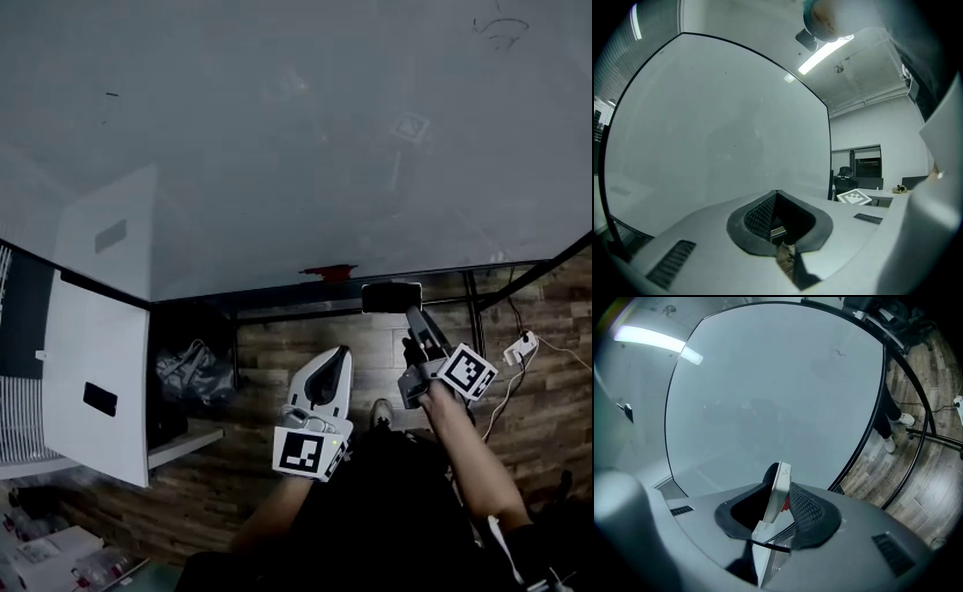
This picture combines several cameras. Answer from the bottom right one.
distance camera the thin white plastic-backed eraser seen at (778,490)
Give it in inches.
3.9 inches
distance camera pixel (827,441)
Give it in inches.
6.3 inches
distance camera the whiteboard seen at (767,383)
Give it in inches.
5.9 inches
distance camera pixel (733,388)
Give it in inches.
6.3 inches
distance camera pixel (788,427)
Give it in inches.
6.5 inches
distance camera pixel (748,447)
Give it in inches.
7.3 inches
